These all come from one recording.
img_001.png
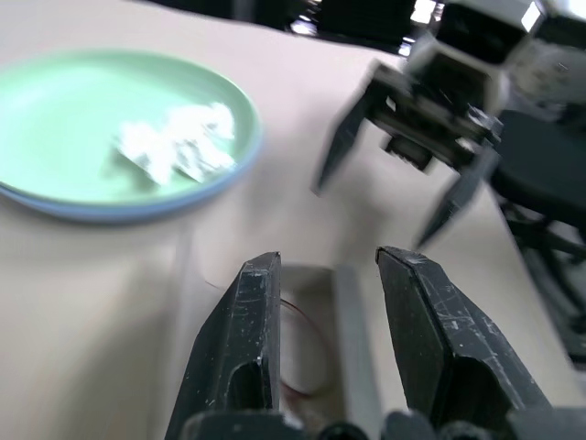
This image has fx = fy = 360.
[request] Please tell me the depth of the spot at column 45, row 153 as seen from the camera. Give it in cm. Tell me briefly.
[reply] 23.3 centimeters or so.
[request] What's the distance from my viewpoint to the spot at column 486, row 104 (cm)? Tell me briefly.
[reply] I'd estimate 19.4 centimeters.
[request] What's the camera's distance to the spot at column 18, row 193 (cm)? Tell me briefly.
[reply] Its depth is about 19.0 centimeters.
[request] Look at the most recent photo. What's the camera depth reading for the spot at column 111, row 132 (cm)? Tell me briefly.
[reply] I'd say 25.9 centimeters.
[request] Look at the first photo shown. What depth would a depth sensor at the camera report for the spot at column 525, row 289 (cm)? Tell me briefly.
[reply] Depth: 25.0 centimeters.
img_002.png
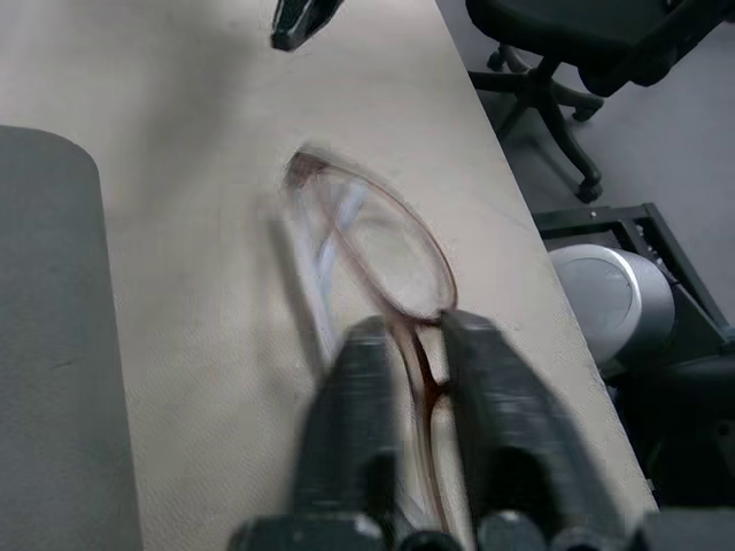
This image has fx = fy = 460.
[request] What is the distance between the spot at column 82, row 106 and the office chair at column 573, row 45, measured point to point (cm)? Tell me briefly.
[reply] approx 92.0 centimeters
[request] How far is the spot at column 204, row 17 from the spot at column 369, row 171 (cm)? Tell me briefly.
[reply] roughly 9.2 centimeters
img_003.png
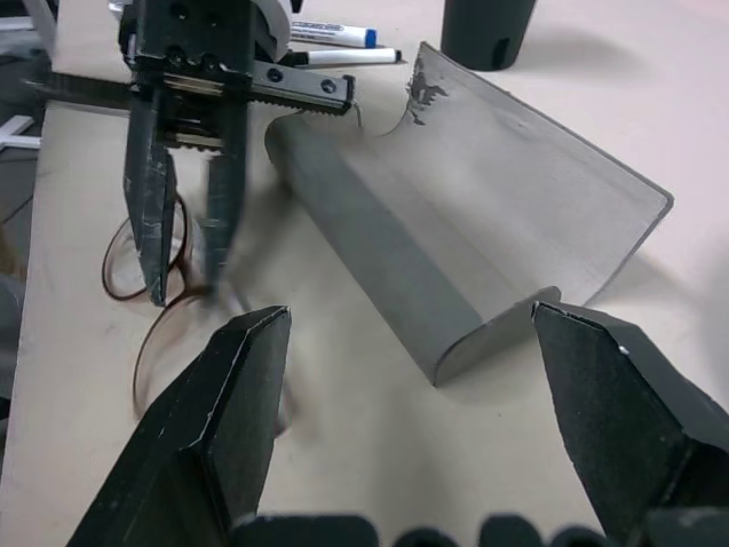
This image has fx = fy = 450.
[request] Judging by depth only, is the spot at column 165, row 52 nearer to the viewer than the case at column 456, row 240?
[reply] yes
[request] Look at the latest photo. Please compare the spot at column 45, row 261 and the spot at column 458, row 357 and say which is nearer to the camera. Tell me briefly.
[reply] That's the spot at column 458, row 357.
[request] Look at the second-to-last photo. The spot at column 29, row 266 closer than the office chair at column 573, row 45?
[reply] yes
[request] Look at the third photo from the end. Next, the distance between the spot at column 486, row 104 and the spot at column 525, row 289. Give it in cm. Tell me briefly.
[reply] Straight line: 13.7 centimeters.
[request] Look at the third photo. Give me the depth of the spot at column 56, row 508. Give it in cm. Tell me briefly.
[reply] Close to 12.3 centimeters.
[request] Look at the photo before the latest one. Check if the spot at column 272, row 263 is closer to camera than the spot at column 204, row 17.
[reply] yes
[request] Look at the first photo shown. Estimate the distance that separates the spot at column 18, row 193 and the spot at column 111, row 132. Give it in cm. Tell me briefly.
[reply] Around 8.6 centimeters, point to point.
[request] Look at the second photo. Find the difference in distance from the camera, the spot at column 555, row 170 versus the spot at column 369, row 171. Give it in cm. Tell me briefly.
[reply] About 105.1 centimeters further away.
